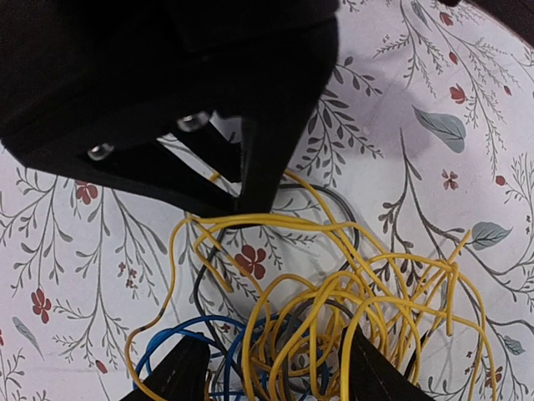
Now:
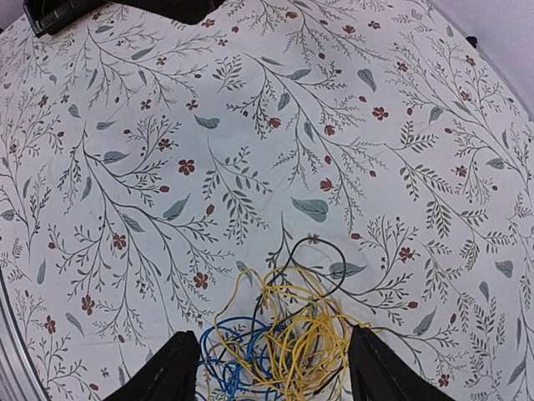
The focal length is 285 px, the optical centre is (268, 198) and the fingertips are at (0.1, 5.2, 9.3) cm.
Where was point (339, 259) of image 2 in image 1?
[483, 217]
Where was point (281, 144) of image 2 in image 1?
[384, 24]
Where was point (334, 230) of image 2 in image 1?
[475, 167]
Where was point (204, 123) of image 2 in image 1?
out of view
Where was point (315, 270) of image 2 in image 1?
[453, 235]
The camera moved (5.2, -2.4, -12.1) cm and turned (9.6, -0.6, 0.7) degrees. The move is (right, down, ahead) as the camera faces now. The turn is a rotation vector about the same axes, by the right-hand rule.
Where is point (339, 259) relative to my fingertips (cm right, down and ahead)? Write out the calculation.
Same point in image 1: (483, 217)
Lens distortion: too large to triangulate
Estimated depth ≈ 23.5 cm
Right of the camera ≈ 6.1 cm
Down from the camera ≈ 5.2 cm
From the fingertips = (right, down, depth) - fingertips = (6.1, 5.2, 23.5) - (0.1, 5.2, 9.3) = (6.0, 0.0, 14.2) cm
Would the fingertips close on that exact spot? no
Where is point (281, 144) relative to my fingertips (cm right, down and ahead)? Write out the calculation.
Same point in image 1: (384, 24)
Lens distortion: too large to triangulate
Estimated depth ≈ 26.2 cm
Right of the camera = (x - centre x) × depth / focal length = (281 - 268) × 26.2 / 285 = 1.2 cm
Down from the camera = (y - centre y) × depth / focal length = (144 - 198) × 26.2 / 285 = -5.0 cm
From the fingertips = (right, down, depth) - fingertips = (1.2, -5.0, 26.2) - (0.1, 5.2, 9.3) = (1.1, -10.2, 16.9) cm
Would the fingertips close on that exact spot? no
